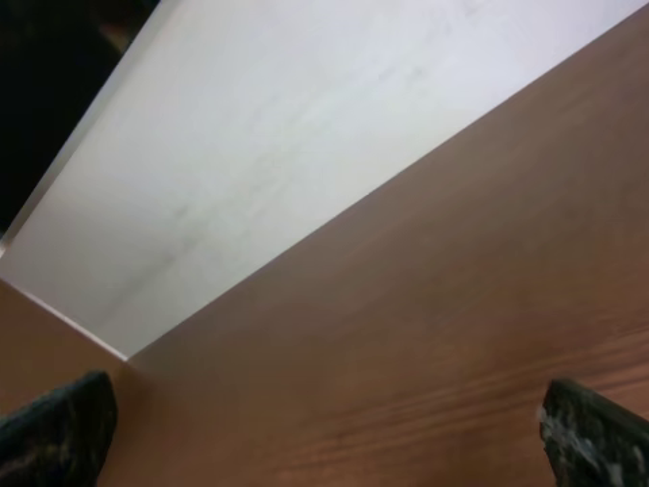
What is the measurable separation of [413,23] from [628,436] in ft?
1.78

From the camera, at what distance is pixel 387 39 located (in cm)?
53.7

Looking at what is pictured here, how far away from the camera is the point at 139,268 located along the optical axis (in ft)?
2.92

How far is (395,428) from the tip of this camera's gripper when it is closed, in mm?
251

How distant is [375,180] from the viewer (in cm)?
66.1

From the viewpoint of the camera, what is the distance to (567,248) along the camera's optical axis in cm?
31.6

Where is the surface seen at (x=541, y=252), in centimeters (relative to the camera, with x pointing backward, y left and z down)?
(-33.2, -16.6, 0.7)

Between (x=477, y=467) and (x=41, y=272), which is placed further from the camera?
(x=41, y=272)

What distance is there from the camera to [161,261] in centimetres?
86.3

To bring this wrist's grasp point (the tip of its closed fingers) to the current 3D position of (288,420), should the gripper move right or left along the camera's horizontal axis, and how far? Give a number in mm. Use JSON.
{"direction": "left", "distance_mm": 36}

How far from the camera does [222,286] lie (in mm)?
874

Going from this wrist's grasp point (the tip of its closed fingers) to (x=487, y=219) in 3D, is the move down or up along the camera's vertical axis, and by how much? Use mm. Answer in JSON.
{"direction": "up", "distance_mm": 57}

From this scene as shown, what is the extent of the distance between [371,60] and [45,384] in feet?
3.06

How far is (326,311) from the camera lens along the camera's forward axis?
1.702 feet

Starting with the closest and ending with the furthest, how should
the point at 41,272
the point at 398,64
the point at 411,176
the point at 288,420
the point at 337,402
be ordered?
1. the point at 337,402
2. the point at 288,420
3. the point at 398,64
4. the point at 411,176
5. the point at 41,272

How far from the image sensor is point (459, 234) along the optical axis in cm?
42.7

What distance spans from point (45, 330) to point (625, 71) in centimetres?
114.1

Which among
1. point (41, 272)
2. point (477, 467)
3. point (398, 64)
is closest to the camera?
point (477, 467)

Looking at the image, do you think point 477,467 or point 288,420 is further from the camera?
point 288,420

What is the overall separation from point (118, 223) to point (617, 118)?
2.573ft

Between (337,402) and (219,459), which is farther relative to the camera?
(219,459)

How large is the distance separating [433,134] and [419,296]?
0.28 meters

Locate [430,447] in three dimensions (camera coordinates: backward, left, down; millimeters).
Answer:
(-286, -70, 134)

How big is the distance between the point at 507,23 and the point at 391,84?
0.492 feet

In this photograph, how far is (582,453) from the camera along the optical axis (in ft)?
0.26

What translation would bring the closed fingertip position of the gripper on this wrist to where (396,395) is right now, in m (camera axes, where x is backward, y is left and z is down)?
(-0.246, -0.055, 0.084)

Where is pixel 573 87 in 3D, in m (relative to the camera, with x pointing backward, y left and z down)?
(-0.455, -0.264, -0.165)
